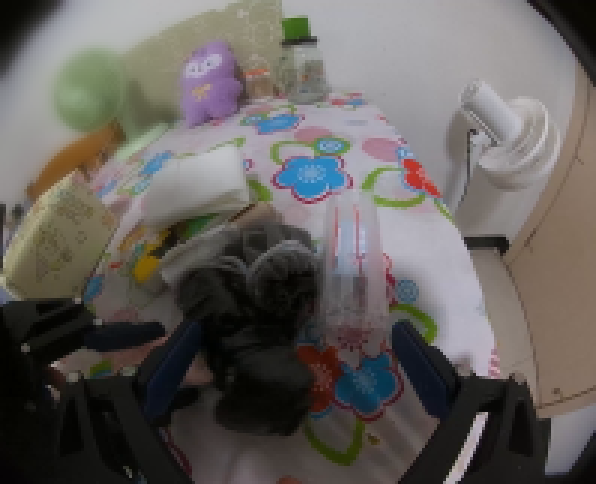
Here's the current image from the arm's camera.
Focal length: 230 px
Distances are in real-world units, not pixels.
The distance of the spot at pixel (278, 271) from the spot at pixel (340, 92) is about 48.9 cm.
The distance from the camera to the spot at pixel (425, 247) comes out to 15.2 cm.
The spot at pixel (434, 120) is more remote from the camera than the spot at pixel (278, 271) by 36.4 cm.
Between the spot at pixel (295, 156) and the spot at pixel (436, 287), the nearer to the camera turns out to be the spot at pixel (436, 287).
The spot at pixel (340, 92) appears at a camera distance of 41.3 cm.
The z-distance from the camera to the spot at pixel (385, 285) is 12.0 cm.
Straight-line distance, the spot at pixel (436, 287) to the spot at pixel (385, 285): 4.6 cm.
